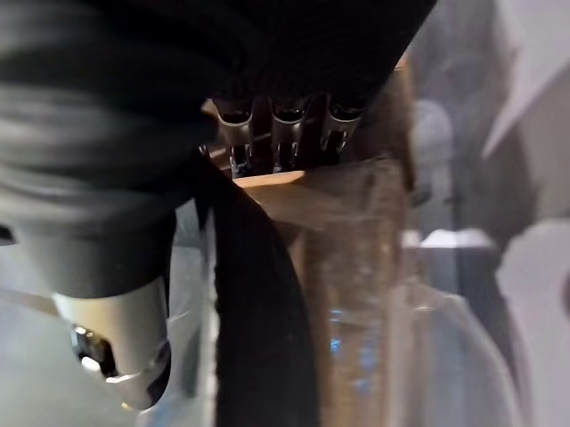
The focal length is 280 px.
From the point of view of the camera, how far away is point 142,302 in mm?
78

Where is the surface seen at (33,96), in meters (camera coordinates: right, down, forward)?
(-0.036, -0.020, 0.043)

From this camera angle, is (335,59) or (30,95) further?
(335,59)

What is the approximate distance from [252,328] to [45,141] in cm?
6.5

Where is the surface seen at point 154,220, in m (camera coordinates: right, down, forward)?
(-0.027, -0.002, 0.065)

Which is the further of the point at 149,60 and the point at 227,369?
the point at 227,369

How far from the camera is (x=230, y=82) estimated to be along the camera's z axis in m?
0.067

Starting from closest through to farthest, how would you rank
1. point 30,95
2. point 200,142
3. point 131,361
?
1. point 30,95
2. point 200,142
3. point 131,361

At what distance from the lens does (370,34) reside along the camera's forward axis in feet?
0.211

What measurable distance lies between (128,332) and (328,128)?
0.103m

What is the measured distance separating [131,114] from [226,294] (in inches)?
2.07

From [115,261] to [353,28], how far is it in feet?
0.247

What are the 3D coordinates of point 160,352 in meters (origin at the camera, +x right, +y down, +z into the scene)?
(-0.037, 0.042, 0.094)

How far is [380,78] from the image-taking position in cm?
8.1

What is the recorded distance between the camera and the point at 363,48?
0.224 feet

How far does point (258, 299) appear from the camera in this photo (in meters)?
0.086

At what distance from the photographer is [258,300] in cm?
8.6

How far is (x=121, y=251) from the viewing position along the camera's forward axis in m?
0.065

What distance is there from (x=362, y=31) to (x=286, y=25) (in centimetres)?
1.9

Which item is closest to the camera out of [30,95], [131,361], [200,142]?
[30,95]

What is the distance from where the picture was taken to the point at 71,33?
0.123 feet

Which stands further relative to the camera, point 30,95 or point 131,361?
point 131,361
